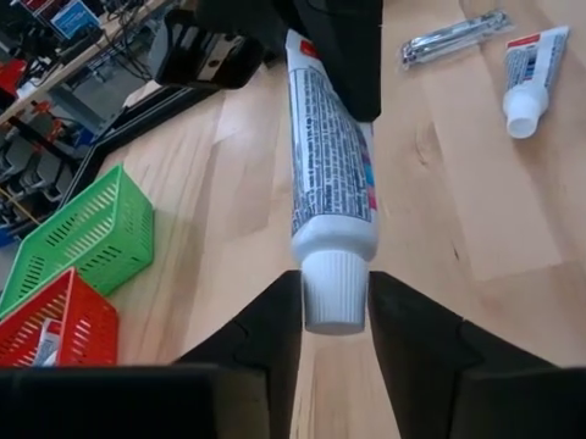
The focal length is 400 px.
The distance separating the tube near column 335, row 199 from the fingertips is 26 mm.
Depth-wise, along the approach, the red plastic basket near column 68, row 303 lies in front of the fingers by 162 mm.
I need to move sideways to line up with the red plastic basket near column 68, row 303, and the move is 187 mm left.
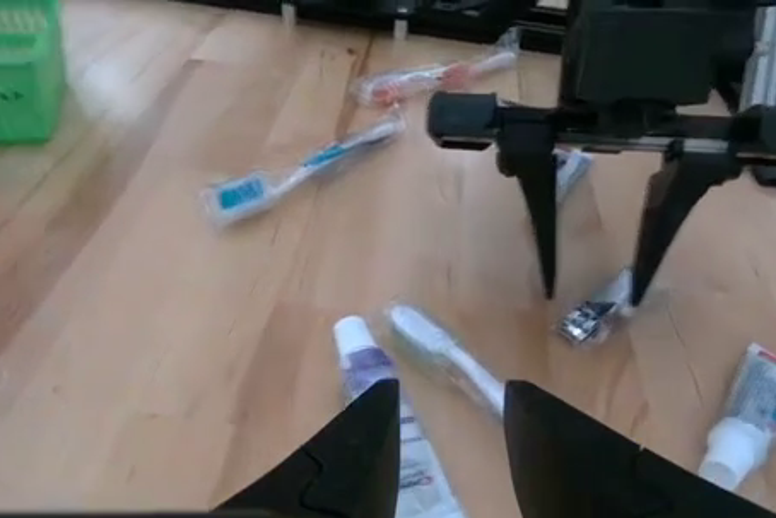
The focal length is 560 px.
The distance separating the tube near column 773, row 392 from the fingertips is 225 mm.
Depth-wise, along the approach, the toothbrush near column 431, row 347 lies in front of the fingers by 135 mm.
